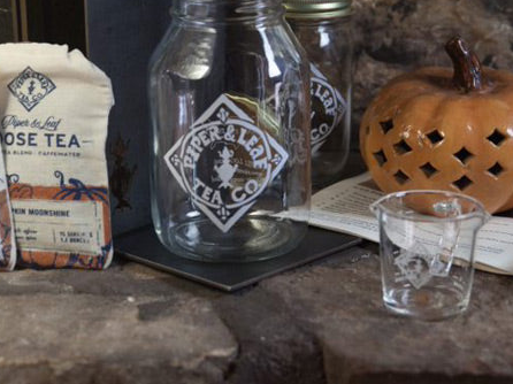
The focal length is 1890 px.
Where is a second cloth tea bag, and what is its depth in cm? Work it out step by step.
Location: (55, 152)
Endpoints: (39, 44), (71, 265)
Size in pixels = √((71 − 39)² + (265 − 44)²) = 223 px
Actual size ≈ 13.6 cm
Depth = focal length × actual size ÷ size in pixels = 1890 × 13.6 ÷ 223 = 115.3 cm
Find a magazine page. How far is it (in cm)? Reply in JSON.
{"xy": [499, 229], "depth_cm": 119.9}
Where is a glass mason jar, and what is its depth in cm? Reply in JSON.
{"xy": [229, 122], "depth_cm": 114.7}
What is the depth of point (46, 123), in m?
1.145
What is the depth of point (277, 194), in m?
1.192
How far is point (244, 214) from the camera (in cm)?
116.9
